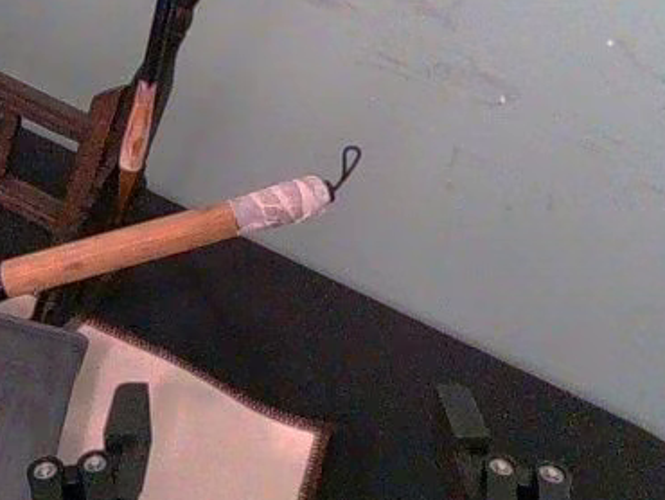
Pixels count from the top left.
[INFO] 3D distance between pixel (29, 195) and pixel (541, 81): 28.7 centimetres.
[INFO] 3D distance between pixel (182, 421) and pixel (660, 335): 31.0 centimetres.
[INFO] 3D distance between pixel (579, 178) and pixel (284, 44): 19.4 centimetres.
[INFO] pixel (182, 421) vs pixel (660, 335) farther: Pixel (660, 335).
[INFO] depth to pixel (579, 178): 43.4 centimetres.
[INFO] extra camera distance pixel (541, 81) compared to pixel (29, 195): 10.2 centimetres.
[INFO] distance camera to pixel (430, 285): 48.0 centimetres.
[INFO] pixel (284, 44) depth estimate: 42.6 centimetres.
